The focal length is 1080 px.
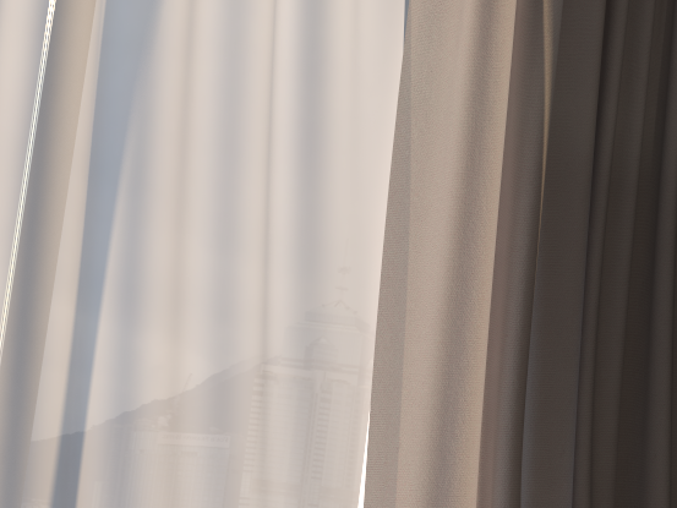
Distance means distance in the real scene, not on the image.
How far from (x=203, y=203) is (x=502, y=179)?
2.19 feet

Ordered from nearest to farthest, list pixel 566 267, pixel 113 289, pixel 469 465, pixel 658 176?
pixel 113 289, pixel 469 465, pixel 566 267, pixel 658 176

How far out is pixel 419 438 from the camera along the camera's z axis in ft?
7.15

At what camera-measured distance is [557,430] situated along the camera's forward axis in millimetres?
2246

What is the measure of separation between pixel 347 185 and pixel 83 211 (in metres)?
0.51

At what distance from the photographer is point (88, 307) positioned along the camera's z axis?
1.97 m

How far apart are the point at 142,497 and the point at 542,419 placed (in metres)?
0.84

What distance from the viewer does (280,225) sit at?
2.15 metres

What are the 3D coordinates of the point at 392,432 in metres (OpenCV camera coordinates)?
(0.11, 0.36, 2.16)

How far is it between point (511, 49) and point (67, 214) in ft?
3.21

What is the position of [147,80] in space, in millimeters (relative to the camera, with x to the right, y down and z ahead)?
(-335, -309, 2008)

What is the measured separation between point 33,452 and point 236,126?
2.24ft

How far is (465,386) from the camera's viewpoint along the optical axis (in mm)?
2159

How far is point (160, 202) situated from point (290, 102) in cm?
36

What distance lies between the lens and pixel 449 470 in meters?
2.14

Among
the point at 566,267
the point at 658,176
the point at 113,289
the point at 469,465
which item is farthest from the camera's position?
the point at 658,176

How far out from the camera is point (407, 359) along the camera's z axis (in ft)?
7.13

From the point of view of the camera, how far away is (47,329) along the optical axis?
1862 millimetres

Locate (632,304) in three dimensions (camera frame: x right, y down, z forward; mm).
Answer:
(691, 117, 2477)

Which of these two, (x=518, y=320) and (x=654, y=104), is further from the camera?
(x=654, y=104)

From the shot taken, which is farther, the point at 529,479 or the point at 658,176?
the point at 658,176

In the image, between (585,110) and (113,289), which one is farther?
(585,110)

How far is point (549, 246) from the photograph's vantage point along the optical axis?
91.6 inches
